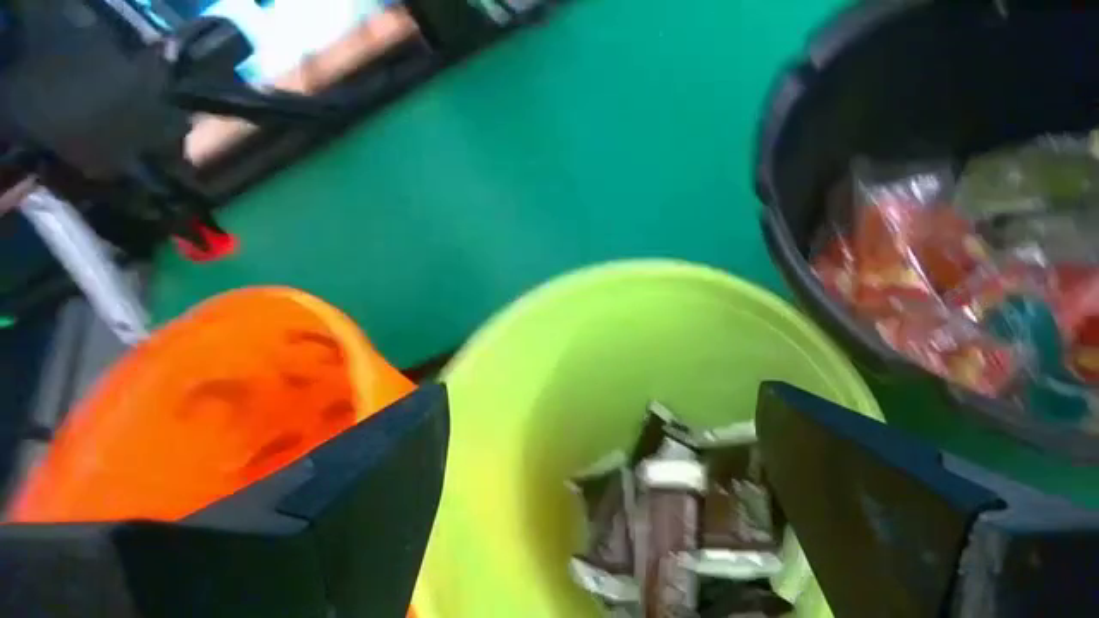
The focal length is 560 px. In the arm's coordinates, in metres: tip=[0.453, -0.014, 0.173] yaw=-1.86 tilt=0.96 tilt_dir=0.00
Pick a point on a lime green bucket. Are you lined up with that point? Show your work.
Lime green bucket: at (639, 332)
Going straight down, the gripper lands at: (716, 524)
Offset right in the picture ≈ -0.014 m
Offset up in the picture ≈ 0.065 m
Picture right, in the arm's axes = (cos(yaw), sin(yaw)) = (cos(-1.86), sin(-1.86)) = (-0.285, -0.958)
Picture up, in the arm's axes = (-sin(yaw), cos(yaw)) = (0.958, -0.285)
Move = offset right × picture right + offset up × picture up = -0.014 × (-0.285, -0.958) + 0.065 × (0.958, -0.285) = (0.066, -0.005) m
Target = tip + move = (0.453, -0.014) + (0.066, -0.005) = (0.519, -0.019) m
Length of the move = √(0.066² + (-0.005)²) = 0.066 m
Lined up (within 0.02 m)? 0.066 ≥ 0.02, so no
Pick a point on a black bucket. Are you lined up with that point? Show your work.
Black bucket: at (924, 79)
Going straight down, the gripper lands at: (716, 524)
Offset right in the picture ≈ 0.108 m
Offset up in the picture ≈ 0.147 m
Picture right, in the arm's axes = (cos(yaw), sin(yaw)) = (cos(-1.86), sin(-1.86)) = (-0.285, -0.958)
Picture up, in the arm's axes = (-sin(yaw), cos(yaw)) = (0.958, -0.285)
Move = offset right × picture right + offset up × picture up = 0.108 × (-0.285, -0.958) + 0.147 × (0.958, -0.285) = (0.110, -0.145) m
Target = tip + move = (0.453, -0.014) + (0.110, -0.145) = (0.563, -0.159) m
Length of the move = √(0.110² + (-0.145)²) = 0.182 m
Lined up (within 0.02 m)? 0.182 ≥ 0.02, so no
